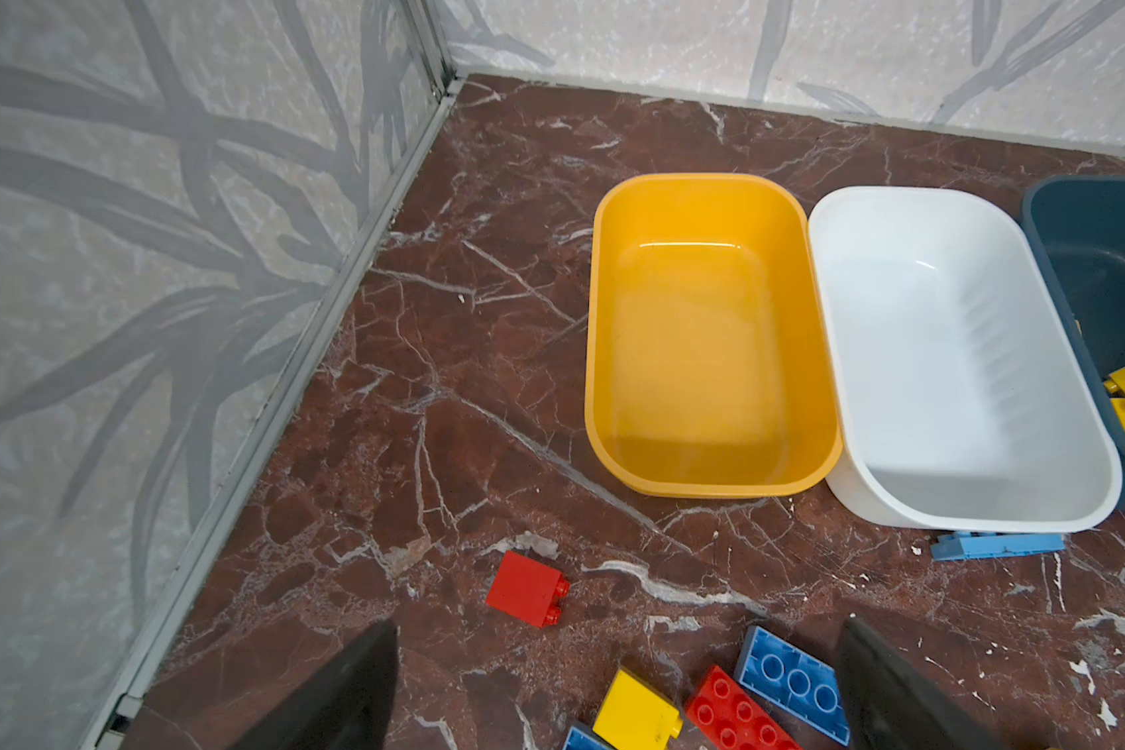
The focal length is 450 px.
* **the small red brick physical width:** 1.7 in.
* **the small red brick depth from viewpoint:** 10.9 in.
